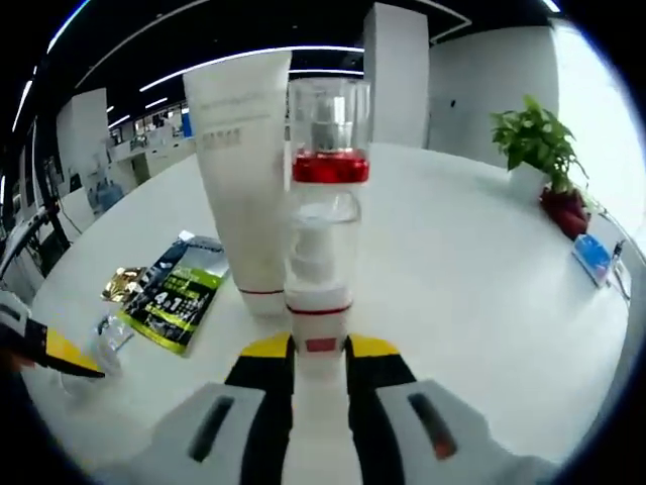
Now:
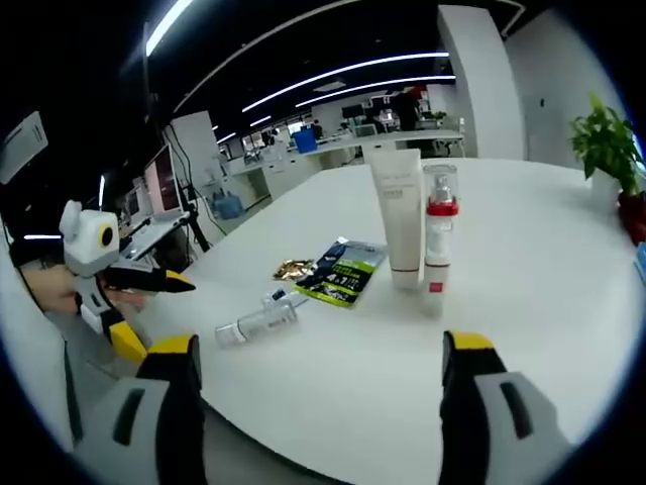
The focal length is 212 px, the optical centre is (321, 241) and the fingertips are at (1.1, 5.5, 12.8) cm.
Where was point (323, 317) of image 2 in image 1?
[149, 368]
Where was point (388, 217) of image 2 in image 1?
[215, 189]
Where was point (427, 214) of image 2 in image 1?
[295, 180]
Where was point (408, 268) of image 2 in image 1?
[262, 289]
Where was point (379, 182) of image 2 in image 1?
[199, 119]
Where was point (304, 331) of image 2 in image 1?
[127, 391]
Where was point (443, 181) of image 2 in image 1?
[333, 106]
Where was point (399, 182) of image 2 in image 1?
[237, 112]
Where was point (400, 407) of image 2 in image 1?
out of view
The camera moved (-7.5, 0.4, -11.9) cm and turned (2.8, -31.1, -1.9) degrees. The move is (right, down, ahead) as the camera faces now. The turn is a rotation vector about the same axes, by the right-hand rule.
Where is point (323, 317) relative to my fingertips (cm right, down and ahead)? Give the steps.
In image 1: (149, 368)
Lens distortion: too large to triangulate
Depth: about 28.0 cm
Right of the camera: about 0.3 cm
Down from the camera: about 10.6 cm
Offset = (right, down, depth) - fingertips = (0.3, 10.6, 28.0) - (1.1, 5.5, 12.8) = (-0.8, 5.1, 15.2) cm
Would closing now pinch that exact spot? no
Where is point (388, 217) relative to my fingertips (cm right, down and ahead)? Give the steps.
In image 1: (215, 189)
Lens distortion: too large to triangulate
Depth: about 24.1 cm
Right of the camera: about 7.9 cm
Down from the camera: about -2.8 cm
Offset = (right, down, depth) - fingertips = (7.9, -2.8, 24.1) - (1.1, 5.5, 12.8) = (6.8, -8.3, 11.3) cm
Would closing now pinch that exact spot? no
